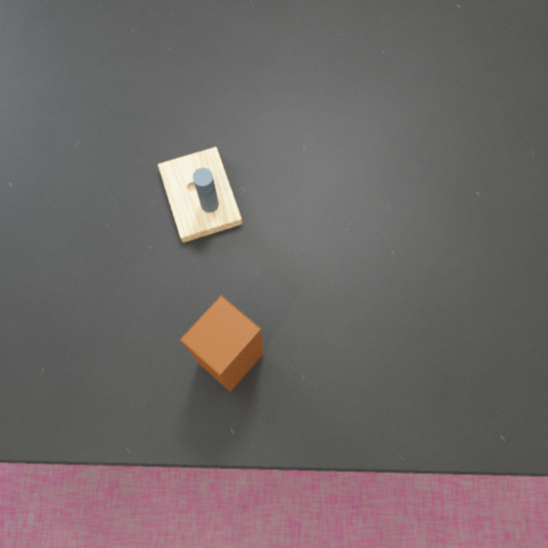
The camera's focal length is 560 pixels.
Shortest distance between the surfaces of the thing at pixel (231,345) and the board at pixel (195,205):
7cm
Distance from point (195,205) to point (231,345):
15cm
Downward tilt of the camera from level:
72 degrees
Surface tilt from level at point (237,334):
0 degrees
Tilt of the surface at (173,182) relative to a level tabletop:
0 degrees
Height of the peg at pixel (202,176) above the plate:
4cm
